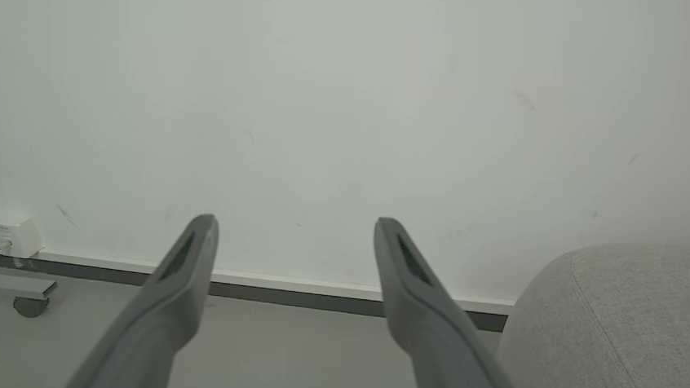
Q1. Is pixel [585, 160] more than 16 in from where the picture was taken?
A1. Yep

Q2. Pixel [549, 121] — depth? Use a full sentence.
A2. Pixel [549, 121] sits 60.4 cm from the camera.

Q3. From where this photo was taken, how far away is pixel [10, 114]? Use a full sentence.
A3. Seen from the camera, pixel [10, 114] lies at a depth of 73.1 cm.

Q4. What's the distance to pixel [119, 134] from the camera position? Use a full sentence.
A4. Along the camera's viewing axis, pixel [119, 134] is 71.5 cm out.

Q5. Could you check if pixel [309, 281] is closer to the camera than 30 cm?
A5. Nope

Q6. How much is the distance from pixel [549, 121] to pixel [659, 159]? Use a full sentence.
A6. Pixel [659, 159] lies at a distance from pixel [549, 121] of about 16.3 cm.

